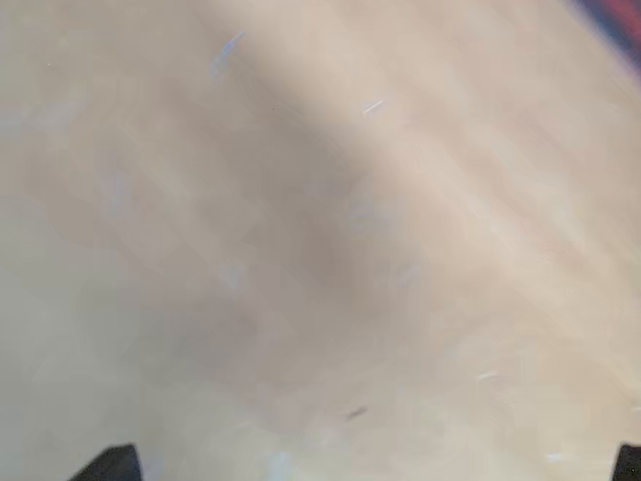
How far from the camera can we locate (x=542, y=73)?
13.31 inches

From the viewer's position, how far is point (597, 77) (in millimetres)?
367

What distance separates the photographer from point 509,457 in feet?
0.785

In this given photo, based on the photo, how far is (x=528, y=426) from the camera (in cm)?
25.0

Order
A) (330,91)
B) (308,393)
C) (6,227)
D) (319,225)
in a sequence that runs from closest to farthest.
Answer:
1. (6,227)
2. (308,393)
3. (319,225)
4. (330,91)

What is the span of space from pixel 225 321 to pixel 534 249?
186 millimetres

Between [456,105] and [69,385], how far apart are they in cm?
23.9

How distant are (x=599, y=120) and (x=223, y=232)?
0.299 metres

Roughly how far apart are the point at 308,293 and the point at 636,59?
14.98 inches

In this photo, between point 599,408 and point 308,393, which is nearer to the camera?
point 308,393

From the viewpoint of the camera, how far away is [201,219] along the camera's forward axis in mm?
212

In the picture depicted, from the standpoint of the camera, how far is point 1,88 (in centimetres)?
19.7

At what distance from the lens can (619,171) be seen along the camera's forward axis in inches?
13.51

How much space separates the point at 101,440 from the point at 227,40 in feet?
0.557

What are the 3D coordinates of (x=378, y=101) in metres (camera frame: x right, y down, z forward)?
(0.034, -0.073, 0.269)

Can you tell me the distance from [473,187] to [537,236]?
0.052m

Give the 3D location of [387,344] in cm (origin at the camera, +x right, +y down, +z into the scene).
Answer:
(3.2, 4.4, 23.0)

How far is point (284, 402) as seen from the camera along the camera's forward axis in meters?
0.206

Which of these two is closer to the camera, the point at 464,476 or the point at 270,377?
the point at 270,377

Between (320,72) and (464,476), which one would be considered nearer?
(464,476)

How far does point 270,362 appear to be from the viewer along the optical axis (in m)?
0.207

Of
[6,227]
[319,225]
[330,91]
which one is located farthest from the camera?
[330,91]

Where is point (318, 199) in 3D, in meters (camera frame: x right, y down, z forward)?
(0.000, -0.019, 0.236)
